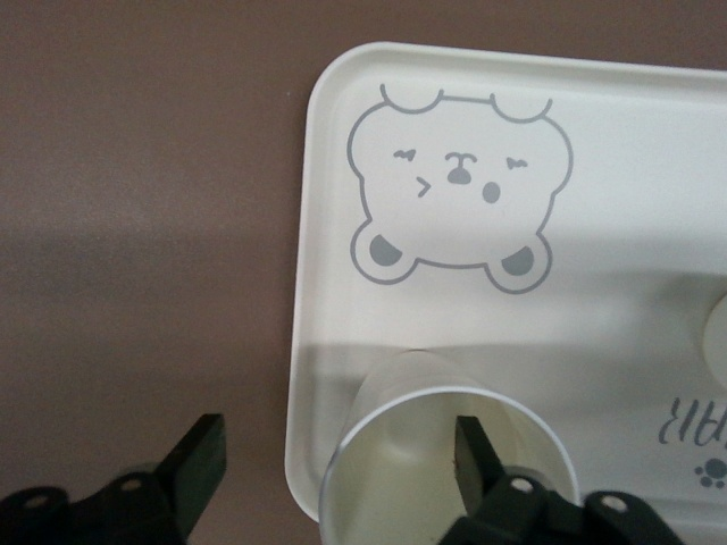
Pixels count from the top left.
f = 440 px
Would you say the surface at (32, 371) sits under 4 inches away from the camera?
No
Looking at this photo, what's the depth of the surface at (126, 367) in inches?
8.3
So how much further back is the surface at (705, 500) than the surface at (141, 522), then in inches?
5.0
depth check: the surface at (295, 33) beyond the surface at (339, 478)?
Yes
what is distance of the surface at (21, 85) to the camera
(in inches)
7.9
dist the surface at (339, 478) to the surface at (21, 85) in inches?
8.7
